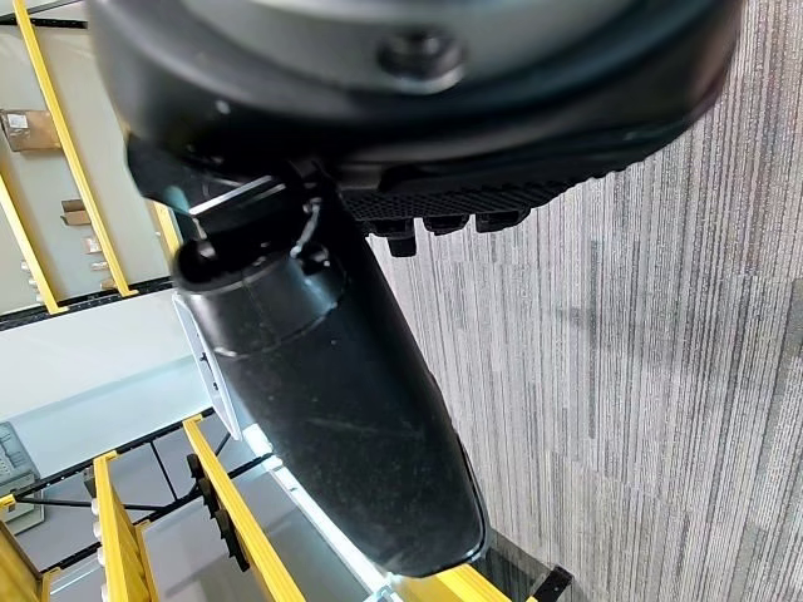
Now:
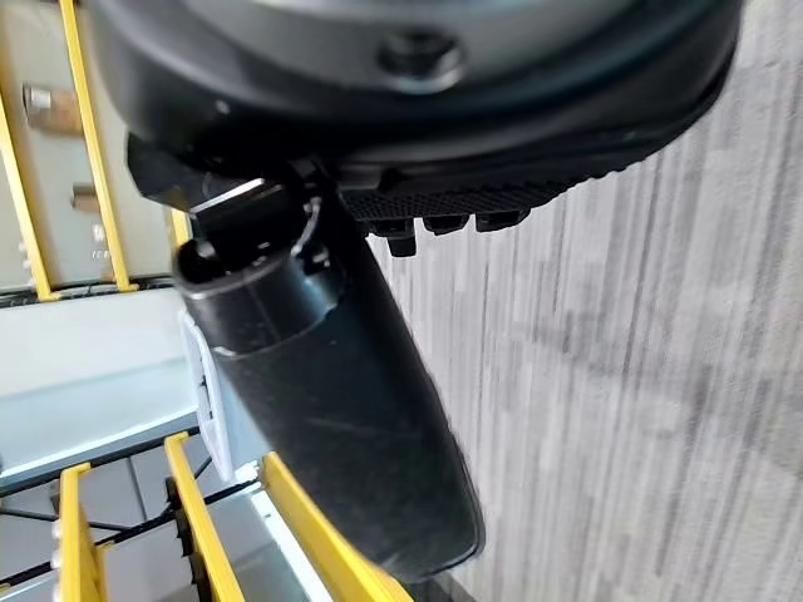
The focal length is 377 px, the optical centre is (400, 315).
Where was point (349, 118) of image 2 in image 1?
on the gripper
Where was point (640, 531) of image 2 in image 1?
[573, 400]
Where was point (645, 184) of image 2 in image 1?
hidden
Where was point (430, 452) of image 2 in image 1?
on the gripper
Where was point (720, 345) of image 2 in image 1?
[600, 218]
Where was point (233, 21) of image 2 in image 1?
on the gripper
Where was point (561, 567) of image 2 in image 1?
[523, 453]
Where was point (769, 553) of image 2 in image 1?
[668, 389]
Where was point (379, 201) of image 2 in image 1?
on the gripper
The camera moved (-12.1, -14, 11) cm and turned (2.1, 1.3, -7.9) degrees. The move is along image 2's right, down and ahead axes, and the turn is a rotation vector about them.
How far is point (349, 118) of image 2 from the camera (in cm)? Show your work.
Match in image 1: it moves with the camera, so can't triangulate
Depth ≈ 5.8 cm
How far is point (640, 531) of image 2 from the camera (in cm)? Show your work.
Match in image 1: (573, 400)
Lens distortion: small
Corrected for the turn = (573, 400) rotated by (-2.1, -1.3, 7.9) degrees = (550, 436)
Parallax in y = 436 − 531 = -95 px
Pixels from centre = 436 − 315 = 121 px
Depth = (focal length × move down − pixels from centre × move ahead) / parallax = (377 × (-14) − 121 × 11) / (-95) = (-5278 − 1331) / (-95) = -6609 / (-95) = 69.6 cm
